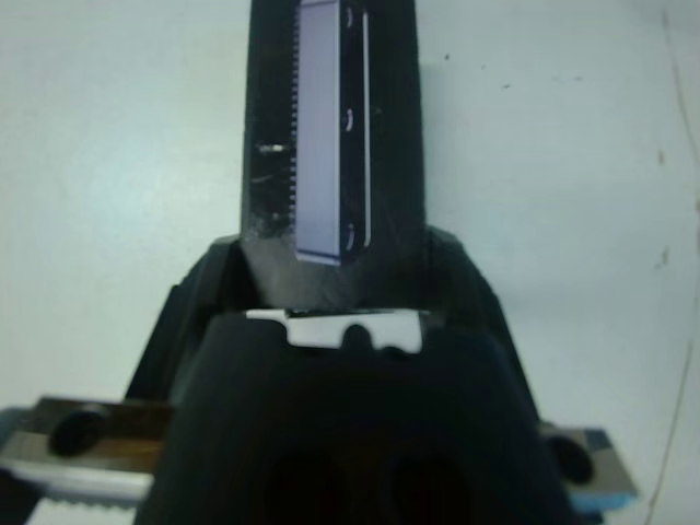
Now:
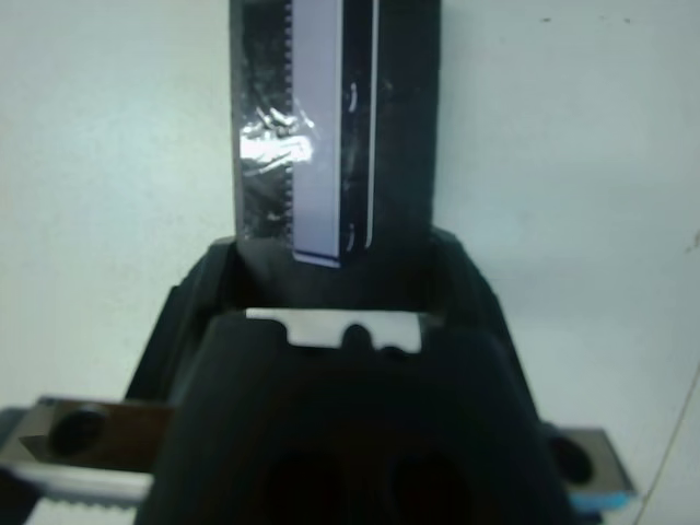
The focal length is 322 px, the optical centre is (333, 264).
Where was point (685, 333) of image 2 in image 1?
[666, 340]
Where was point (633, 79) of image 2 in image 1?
[590, 124]
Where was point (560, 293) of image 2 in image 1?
[545, 310]
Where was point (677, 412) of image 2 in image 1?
[670, 415]
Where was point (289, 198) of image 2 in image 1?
moved
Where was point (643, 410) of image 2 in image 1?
[637, 415]
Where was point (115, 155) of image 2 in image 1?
[160, 215]
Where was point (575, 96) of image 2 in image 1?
[539, 143]
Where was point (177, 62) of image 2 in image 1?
[210, 138]
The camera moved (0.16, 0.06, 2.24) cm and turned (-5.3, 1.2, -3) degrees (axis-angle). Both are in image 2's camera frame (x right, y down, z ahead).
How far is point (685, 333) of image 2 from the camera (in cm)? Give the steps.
In image 1: (666, 340)
Lens distortion: too large to triangulate
Depth ~ 14.5 cm
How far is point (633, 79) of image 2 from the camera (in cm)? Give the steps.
In image 1: (590, 124)
Lens distortion: too large to triangulate
Depth ~ 12.8 cm
